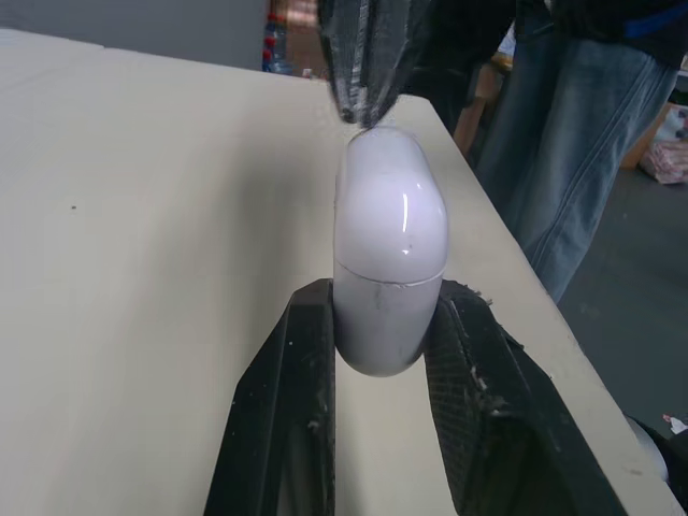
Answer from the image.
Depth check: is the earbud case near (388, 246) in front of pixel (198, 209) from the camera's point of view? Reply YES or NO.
YES.
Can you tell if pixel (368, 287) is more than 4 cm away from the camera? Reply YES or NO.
YES.
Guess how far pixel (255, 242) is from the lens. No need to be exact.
23 cm.
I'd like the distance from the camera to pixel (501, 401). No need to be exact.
6 cm.
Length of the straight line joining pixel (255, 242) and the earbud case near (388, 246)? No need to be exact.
17 cm.
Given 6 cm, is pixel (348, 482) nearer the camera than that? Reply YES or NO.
NO.
